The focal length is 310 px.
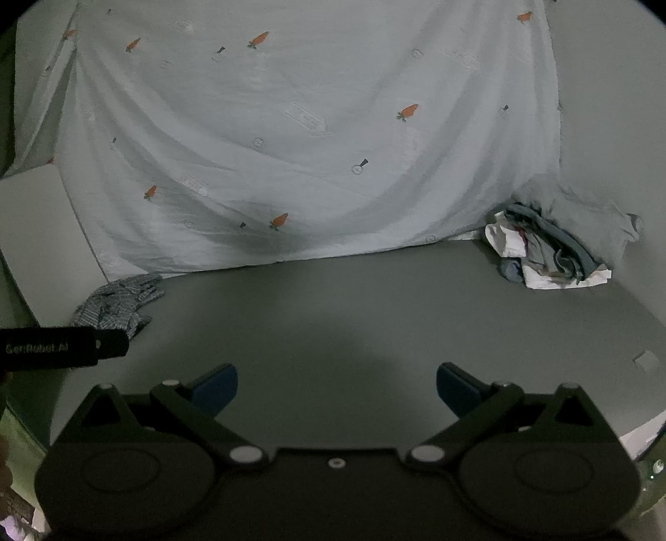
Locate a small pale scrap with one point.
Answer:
(647, 360)

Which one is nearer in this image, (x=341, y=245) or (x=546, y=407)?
(x=546, y=407)

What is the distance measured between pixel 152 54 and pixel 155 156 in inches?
12.92

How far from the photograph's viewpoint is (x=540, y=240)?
1.611ft

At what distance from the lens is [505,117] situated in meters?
0.605

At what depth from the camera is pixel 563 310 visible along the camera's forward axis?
1.552ft

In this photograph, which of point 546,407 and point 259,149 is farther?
point 259,149

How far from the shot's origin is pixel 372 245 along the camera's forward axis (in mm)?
853

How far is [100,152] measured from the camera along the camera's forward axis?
70.5 cm

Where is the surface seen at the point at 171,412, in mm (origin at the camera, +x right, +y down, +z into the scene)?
(-44, 34, 68)

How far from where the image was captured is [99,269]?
858 millimetres

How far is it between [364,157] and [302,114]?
0.629 ft

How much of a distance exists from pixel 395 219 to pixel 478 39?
55.2cm

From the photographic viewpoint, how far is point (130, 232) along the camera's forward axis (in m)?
0.843

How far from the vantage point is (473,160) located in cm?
67.3

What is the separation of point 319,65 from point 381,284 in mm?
563

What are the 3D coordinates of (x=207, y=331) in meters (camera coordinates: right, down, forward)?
(-0.290, 0.102, 0.634)

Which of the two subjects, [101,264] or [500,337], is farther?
[101,264]
